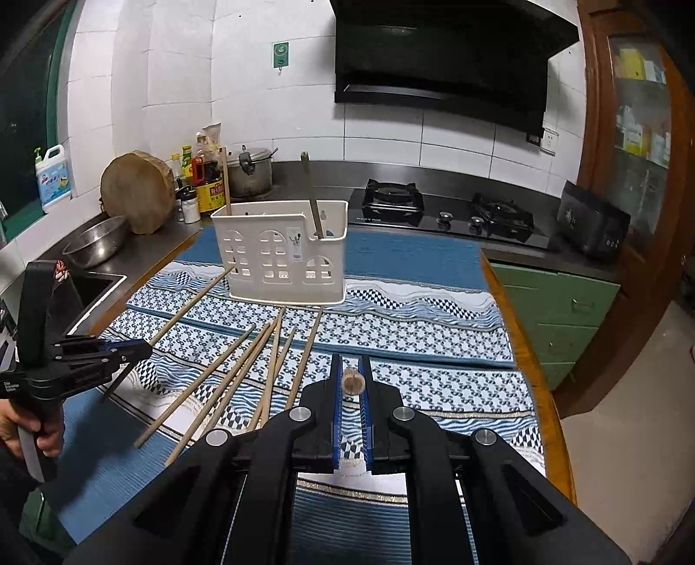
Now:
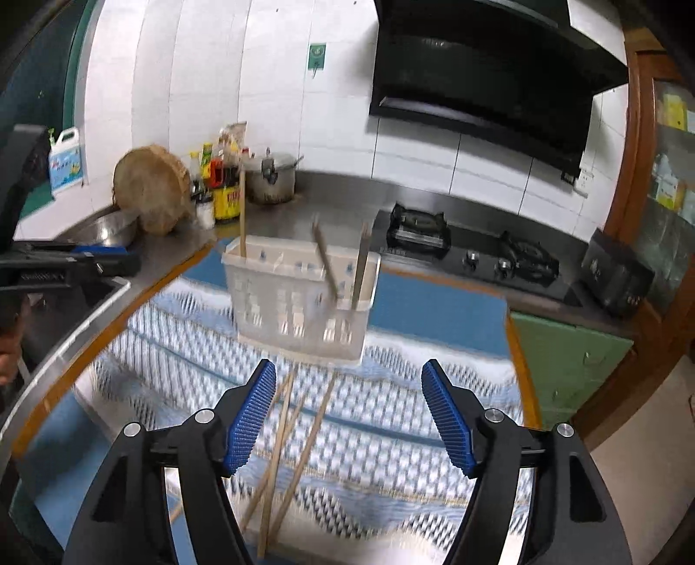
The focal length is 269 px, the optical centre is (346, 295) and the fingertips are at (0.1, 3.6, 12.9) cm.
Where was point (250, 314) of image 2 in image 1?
[239, 267]
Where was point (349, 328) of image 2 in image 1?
[328, 265]
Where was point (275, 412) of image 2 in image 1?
[267, 349]
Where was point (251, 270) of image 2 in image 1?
[237, 222]
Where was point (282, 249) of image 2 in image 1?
[264, 208]
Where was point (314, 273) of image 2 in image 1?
[291, 213]
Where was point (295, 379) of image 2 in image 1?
[283, 319]
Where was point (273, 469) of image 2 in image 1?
[268, 396]
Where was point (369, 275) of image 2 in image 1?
[340, 218]
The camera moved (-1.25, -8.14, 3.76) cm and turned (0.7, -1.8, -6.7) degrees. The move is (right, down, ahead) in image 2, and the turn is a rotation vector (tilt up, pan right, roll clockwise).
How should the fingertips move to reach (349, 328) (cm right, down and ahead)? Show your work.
Same point in image 1: (328, 265)
Lens distortion: small
Without the rotation = (328, 265) rotated by (-0.7, 1.8, 6.7) degrees = (340, 267)
Shift in y = 267 - 328 = -61 px
Pixels from centre = 267 - 295 = -28 px
Depth = (focal length × move down - pixels from centre × move ahead) / shift = (269 × (-8.14) - (-28) × 3.76) / (-61) = (-2189.66 - (-105.28)) / (-61) = -2084.38 / (-61) = 34.2 cm
Right of the camera = (x - centre x) × depth / focal length = (349 - 346) × 34.2 / 269 = 0.4 cm
Down from the camera = (y - centre y) × depth / focal length = (328 - 295) × 34.2 / 269 = 4.2 cm
Offset = (right, down, depth) - fingertips = (0.4, 4.2, 34.2) - (0.1, 3.6, 12.9) = (0.3, 0.6, 21.3) cm
Would the fingertips close on that exact spot? no
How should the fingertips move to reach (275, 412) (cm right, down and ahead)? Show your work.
Same point in image 1: (267, 349)
Lens distortion: too large to triangulate
Depth by eye ≈ 29.8 cm
Right of the camera ≈ -8.6 cm
Down from the camera ≈ 14.2 cm
Offset = (right, down, depth) - fingertips = (-8.6, 14.2, 29.8) - (0.1, 3.6, 12.9) = (-8.7, 10.6, 16.9) cm
Would the fingertips close on that exact spot? no
